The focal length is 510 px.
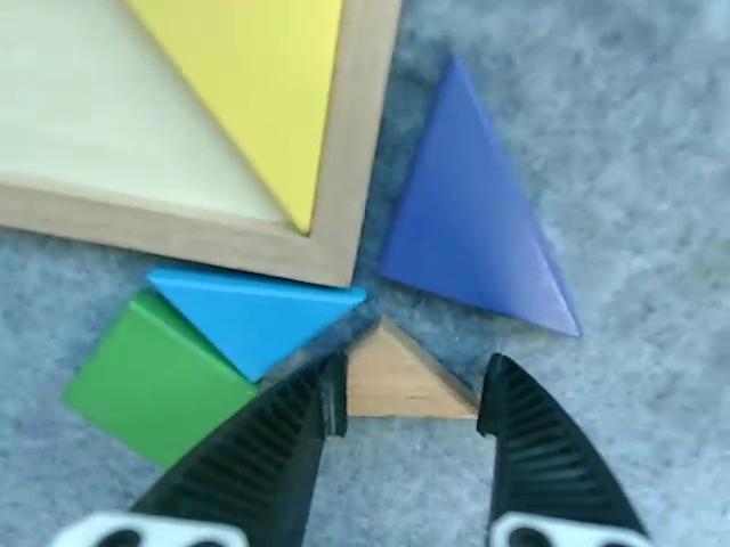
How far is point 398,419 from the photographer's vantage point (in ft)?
0.434

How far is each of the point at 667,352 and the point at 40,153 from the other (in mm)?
147

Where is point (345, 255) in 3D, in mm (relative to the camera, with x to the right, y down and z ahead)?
(-7, -4, 111)

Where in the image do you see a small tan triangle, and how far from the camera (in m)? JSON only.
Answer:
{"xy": [399, 382], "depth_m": 0.122}

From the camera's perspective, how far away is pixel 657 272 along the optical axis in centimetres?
11.6

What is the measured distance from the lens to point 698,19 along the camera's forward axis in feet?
0.318

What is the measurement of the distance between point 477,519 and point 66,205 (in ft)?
0.421

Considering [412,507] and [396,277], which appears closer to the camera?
[396,277]

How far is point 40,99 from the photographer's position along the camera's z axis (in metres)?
0.103

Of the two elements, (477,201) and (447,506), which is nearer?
(477,201)

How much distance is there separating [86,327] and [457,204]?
92 mm

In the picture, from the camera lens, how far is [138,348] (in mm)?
122

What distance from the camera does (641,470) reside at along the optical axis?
0.136 meters

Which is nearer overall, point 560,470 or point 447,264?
point 560,470

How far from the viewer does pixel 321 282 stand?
114 millimetres

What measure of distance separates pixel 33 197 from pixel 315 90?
6.2 cm

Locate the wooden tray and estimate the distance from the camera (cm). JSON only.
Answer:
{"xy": [367, 124], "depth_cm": 9.9}

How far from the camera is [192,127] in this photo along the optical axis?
105mm

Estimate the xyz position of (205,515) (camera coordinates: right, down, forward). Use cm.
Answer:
(-2.7, 3.7, 7.9)
